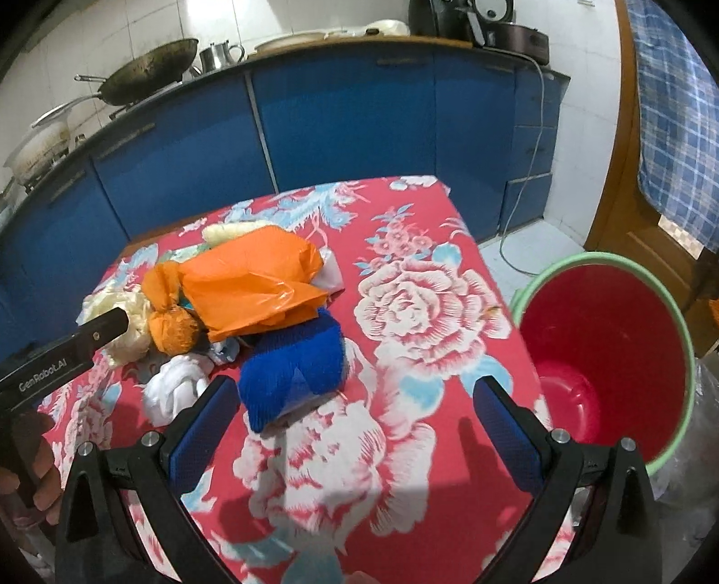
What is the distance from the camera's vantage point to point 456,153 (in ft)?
2.49

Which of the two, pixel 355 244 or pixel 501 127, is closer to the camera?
pixel 355 244

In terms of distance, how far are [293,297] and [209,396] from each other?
74mm

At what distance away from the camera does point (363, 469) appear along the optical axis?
0.432 feet

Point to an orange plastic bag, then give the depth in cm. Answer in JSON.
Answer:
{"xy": [251, 282], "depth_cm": 14.9}

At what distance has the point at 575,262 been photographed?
241mm

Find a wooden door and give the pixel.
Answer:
[632,214]

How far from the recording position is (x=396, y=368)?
17.4cm

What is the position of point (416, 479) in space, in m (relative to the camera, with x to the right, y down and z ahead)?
(0.031, 0.101, 0.123)

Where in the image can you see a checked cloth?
(677,110)

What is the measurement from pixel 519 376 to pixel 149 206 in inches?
27.58

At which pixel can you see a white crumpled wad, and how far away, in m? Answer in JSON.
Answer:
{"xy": [177, 391], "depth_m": 0.129}

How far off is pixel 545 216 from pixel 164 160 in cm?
159.1

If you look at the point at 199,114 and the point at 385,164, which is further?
the point at 385,164

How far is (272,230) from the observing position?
19.5 centimetres

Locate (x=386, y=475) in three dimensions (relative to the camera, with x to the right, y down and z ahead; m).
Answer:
(0.015, 0.100, 0.127)

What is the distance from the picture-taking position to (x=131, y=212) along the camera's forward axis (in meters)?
0.45

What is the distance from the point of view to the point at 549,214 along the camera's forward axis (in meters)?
1.17

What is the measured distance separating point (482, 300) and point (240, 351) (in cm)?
19.2

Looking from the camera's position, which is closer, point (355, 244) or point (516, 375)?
point (516, 375)

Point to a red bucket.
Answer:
(605, 351)

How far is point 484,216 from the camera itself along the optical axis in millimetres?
1003
